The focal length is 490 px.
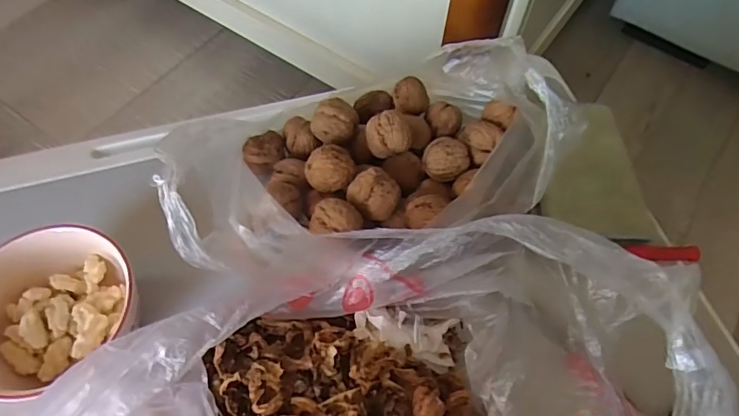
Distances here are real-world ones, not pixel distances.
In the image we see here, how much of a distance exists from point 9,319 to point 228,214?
163 mm

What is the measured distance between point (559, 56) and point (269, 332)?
28.60 inches

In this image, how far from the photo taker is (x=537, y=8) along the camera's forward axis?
86.9 cm

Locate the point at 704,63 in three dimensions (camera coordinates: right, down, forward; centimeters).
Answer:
(57.4, -24.7, 84.0)

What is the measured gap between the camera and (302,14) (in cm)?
66.7

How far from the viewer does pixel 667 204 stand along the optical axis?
71.1cm

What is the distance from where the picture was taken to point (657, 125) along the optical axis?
0.777m

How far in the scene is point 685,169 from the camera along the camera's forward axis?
0.744 meters

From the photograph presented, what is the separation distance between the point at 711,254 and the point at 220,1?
78.6 centimetres

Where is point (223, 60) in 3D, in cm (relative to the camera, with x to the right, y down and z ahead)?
(-24.0, -24.4, 81.0)

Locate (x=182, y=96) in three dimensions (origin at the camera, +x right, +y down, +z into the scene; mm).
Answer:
(-293, -175, 771)

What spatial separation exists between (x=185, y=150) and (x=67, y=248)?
157 mm

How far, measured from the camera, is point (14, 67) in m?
0.770

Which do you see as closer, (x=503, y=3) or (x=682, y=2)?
(x=503, y=3)

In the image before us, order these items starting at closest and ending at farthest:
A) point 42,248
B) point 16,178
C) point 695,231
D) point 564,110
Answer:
point 564,110, point 42,248, point 16,178, point 695,231

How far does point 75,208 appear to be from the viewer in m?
0.465

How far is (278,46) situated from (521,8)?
355mm

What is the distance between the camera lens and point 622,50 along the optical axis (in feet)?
2.812

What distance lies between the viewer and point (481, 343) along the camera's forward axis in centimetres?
30.2

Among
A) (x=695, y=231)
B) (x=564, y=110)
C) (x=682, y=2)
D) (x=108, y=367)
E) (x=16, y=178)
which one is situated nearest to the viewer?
(x=108, y=367)

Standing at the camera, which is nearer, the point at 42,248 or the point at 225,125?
the point at 225,125

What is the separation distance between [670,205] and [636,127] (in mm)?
137

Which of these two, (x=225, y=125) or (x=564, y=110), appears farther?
(x=225, y=125)
